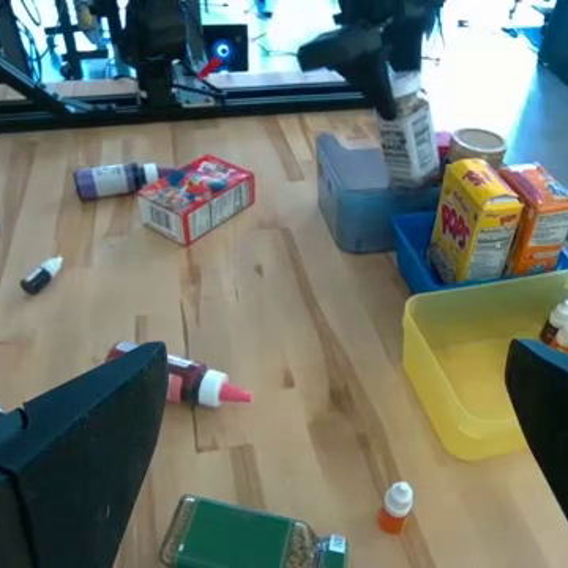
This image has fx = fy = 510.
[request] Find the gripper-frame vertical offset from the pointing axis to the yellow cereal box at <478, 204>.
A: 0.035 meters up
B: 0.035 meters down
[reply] B
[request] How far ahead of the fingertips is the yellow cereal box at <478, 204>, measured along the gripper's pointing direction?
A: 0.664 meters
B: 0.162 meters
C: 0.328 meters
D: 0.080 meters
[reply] C
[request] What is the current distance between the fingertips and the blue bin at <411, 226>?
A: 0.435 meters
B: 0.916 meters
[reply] A
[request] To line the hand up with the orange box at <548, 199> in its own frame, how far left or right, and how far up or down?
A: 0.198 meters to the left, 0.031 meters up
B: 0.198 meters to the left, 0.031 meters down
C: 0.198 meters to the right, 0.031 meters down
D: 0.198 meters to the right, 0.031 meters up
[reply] C
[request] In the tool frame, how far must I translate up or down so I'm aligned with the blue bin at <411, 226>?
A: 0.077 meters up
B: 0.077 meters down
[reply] B
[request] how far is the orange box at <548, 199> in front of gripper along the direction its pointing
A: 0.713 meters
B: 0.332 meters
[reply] B
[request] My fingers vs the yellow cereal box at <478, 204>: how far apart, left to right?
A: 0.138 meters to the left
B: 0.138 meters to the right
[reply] B
